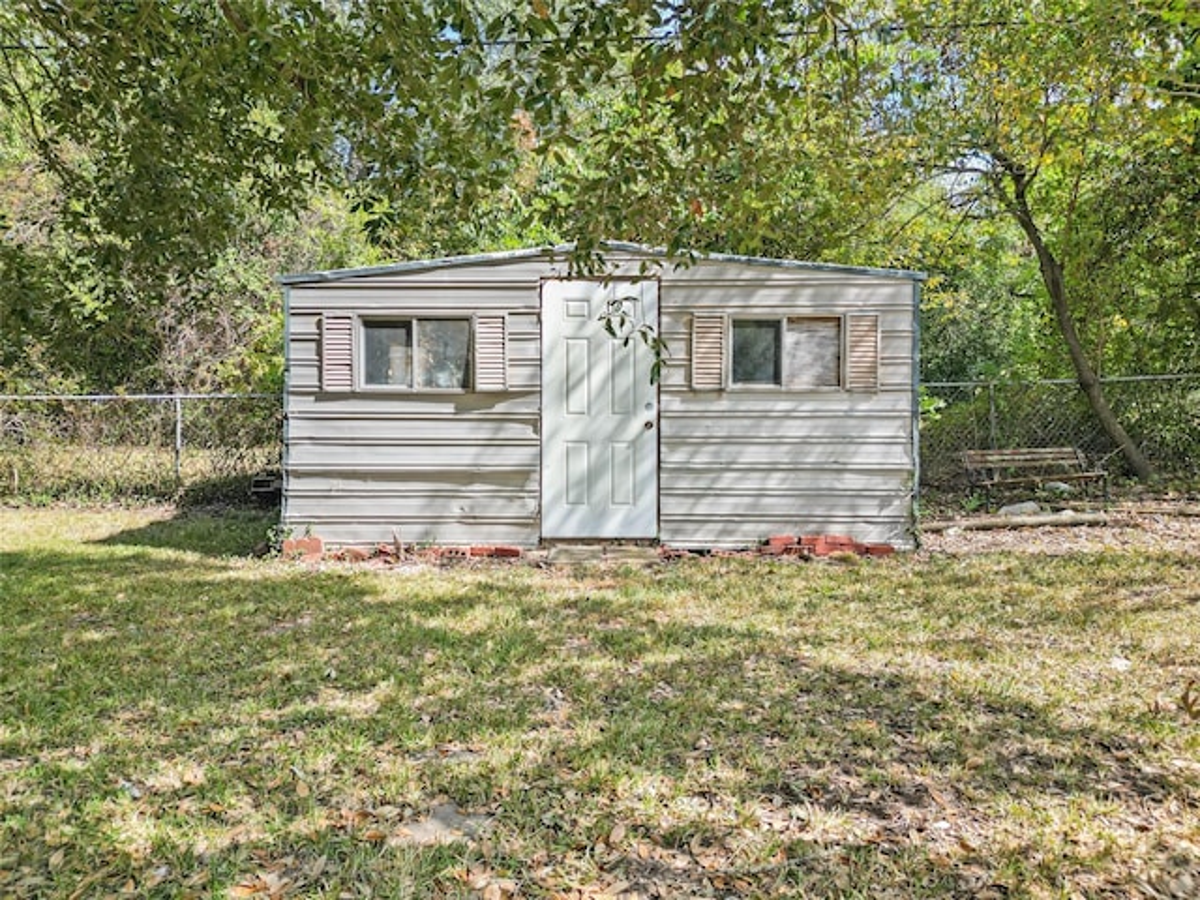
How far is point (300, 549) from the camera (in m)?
6.969
